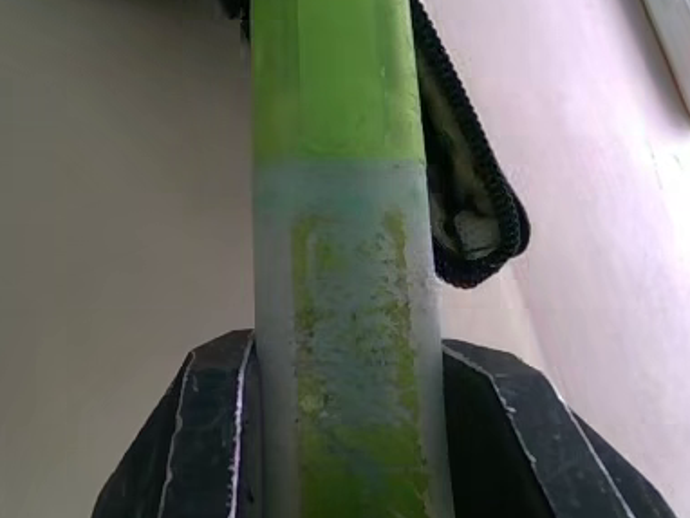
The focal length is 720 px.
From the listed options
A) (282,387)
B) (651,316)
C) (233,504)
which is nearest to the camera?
(233,504)

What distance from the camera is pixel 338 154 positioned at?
93 millimetres

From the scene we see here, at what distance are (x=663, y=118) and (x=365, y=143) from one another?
1.405 ft

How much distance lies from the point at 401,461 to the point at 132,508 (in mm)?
33

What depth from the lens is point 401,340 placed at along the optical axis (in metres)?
0.087

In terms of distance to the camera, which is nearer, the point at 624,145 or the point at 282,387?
the point at 282,387

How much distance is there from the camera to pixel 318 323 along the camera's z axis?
0.085 meters

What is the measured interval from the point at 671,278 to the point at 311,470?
357 millimetres

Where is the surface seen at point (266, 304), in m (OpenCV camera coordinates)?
(-0.010, 0.006, 0.088)

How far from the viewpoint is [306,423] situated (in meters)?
0.081

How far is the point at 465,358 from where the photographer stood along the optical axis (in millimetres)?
85

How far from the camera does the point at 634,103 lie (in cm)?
44.0

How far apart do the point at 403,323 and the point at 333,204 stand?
0.017 metres

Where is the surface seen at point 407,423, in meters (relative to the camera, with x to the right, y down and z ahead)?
(0.007, 0.019, 0.083)

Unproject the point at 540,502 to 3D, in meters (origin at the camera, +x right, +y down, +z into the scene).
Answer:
(0.017, 0.021, 0.063)

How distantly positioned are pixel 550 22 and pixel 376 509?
364 mm

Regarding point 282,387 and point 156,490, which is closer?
point 156,490

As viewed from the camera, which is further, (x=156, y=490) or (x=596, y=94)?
(x=596, y=94)

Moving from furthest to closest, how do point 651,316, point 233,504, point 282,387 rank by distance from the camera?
point 651,316 → point 282,387 → point 233,504

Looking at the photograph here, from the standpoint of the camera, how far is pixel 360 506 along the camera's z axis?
0.259 feet

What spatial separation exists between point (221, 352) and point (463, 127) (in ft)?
0.254

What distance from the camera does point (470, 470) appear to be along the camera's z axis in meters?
0.078

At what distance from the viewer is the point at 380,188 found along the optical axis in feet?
0.302
